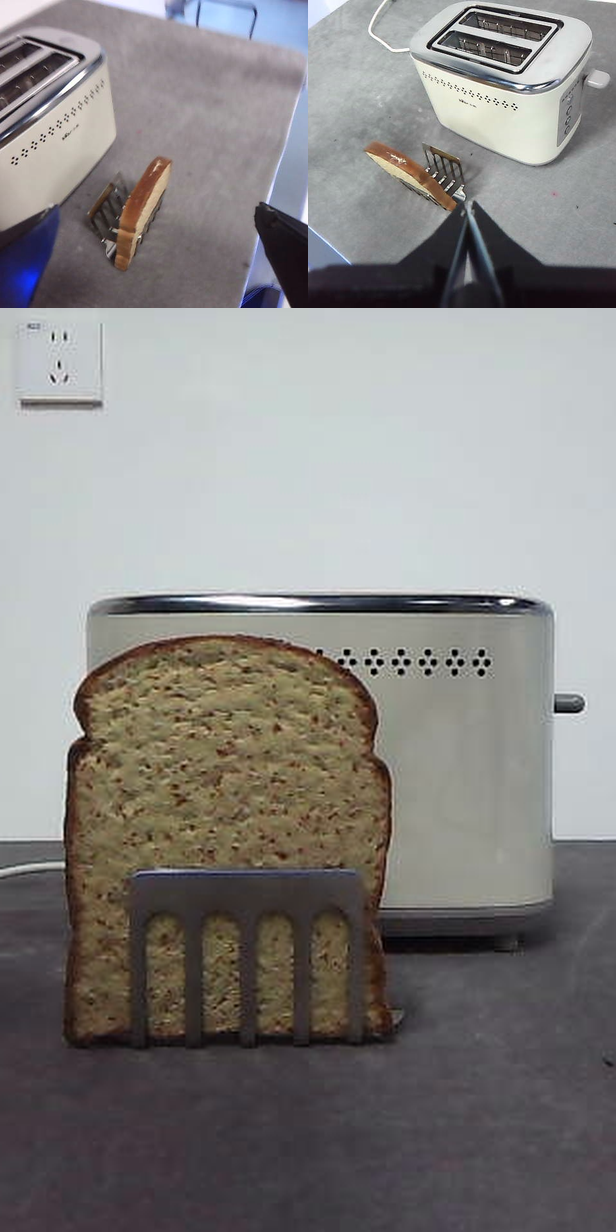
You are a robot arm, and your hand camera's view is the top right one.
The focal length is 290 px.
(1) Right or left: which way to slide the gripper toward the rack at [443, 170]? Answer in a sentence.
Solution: In this image, the rack at [443, 170] sits on the gripper's left.
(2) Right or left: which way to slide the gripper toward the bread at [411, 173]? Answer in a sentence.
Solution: In this image, the bread at [411, 173] sits on the gripper's left.
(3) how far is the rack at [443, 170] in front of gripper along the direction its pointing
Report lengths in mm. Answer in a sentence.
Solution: For the fingertips to be even with the rack at [443, 170], the arm must advance 361 millimetres.
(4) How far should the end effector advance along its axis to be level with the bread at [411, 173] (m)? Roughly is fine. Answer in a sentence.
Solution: Counting only the direction the gripper points, the bread at [411, 173] is ahead of the jaw tips by 0.21 metres.
